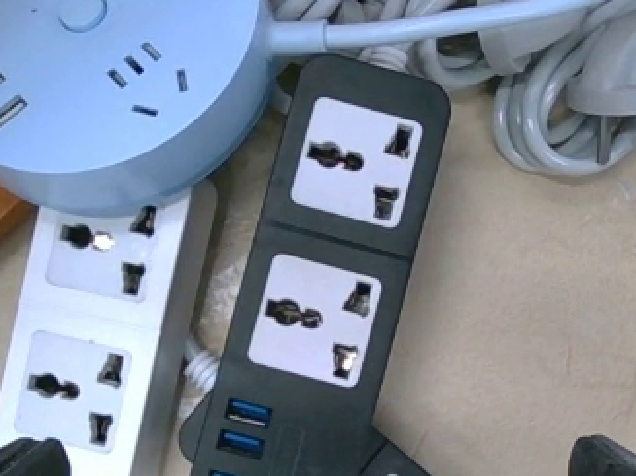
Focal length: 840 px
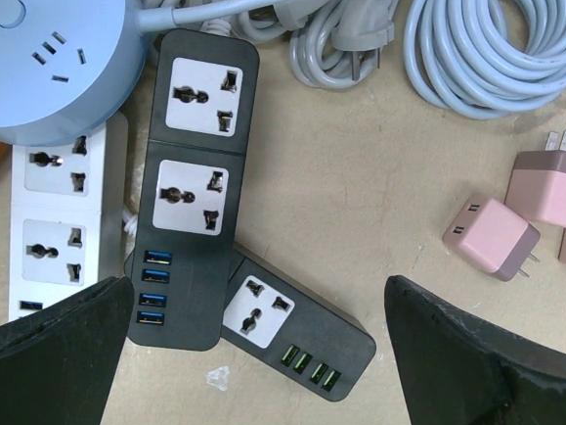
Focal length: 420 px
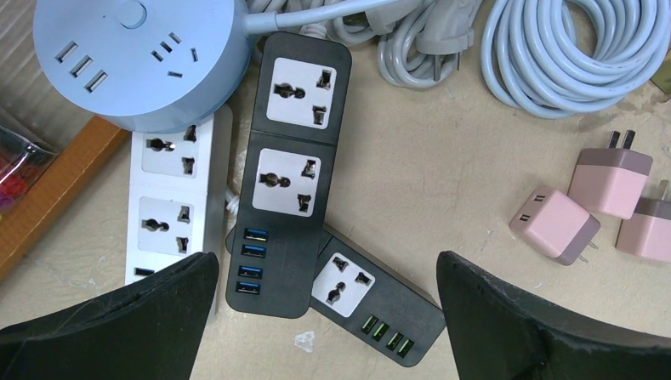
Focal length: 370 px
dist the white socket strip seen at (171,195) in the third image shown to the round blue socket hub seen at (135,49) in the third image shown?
About 82 mm.

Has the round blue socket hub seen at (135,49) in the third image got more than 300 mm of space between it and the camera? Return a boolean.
False

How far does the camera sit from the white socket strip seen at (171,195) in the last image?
About 223 mm.

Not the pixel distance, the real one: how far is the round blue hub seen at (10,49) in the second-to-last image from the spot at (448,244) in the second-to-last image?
About 273 mm.

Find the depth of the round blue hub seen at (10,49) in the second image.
About 186 mm.

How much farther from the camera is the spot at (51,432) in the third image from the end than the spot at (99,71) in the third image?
81 mm.

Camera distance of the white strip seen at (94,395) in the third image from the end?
About 269 mm.

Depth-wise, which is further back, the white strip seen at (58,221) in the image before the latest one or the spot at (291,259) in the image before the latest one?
The spot at (291,259) in the image before the latest one.

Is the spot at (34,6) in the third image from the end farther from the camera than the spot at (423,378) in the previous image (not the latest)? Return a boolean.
True

